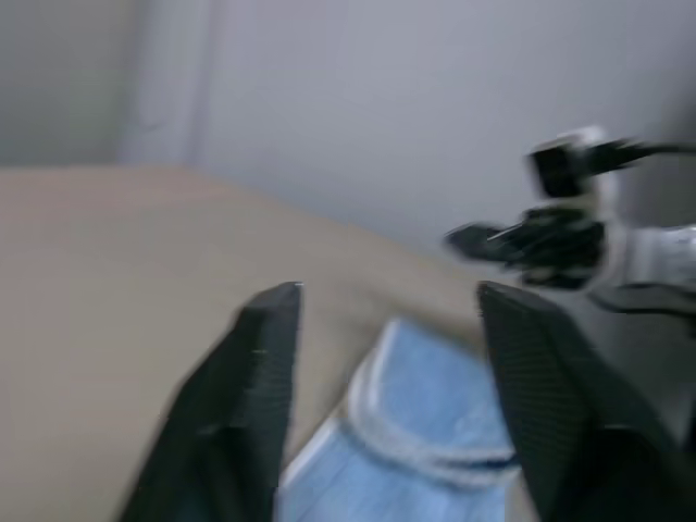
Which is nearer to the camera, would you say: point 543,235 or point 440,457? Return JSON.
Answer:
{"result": "point 440,457"}
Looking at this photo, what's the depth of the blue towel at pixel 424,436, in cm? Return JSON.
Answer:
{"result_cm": 27.2}
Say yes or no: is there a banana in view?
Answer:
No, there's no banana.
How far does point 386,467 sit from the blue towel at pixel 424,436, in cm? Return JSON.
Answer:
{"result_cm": 4.0}
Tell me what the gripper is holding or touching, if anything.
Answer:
The gripper doesn't clearly hold anything; its dark jaws are open, with a blue cloth visible between them.
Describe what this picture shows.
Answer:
A blurry view past two dark gripper fingers shows a blue cloth with white edging on a beige surface, with a pale wall behind and dark plugs and cables at the right.
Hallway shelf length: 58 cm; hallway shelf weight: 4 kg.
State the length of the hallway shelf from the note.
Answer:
The hallway shelf is 58 cm long.
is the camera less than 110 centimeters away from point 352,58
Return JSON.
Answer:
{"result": true}
